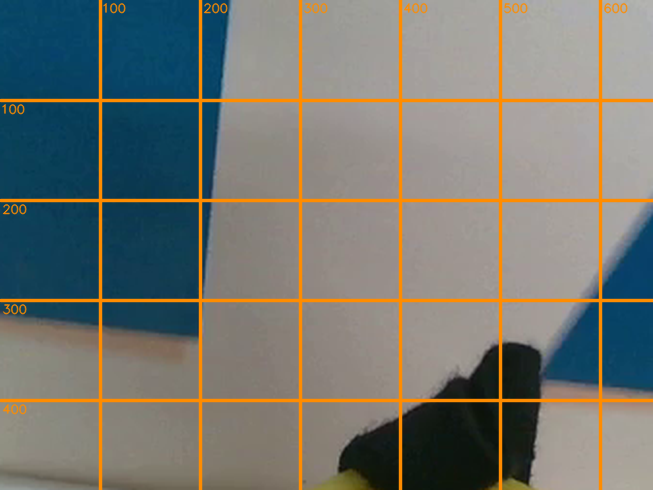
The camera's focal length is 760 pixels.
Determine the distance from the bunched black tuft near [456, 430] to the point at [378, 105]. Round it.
12 centimetres.
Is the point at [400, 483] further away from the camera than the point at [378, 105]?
No.
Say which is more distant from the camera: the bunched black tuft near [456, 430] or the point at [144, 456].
The point at [144, 456].
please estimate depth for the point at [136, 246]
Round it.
23 centimetres.
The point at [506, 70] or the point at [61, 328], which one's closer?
The point at [506, 70].
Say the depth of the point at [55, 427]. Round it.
33 centimetres.
